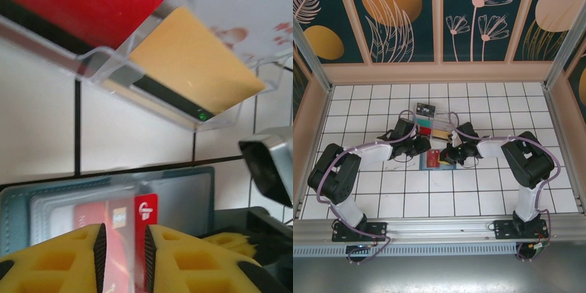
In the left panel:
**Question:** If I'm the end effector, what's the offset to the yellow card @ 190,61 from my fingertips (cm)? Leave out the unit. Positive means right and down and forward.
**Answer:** (+3.2, -5.8, +5.8)

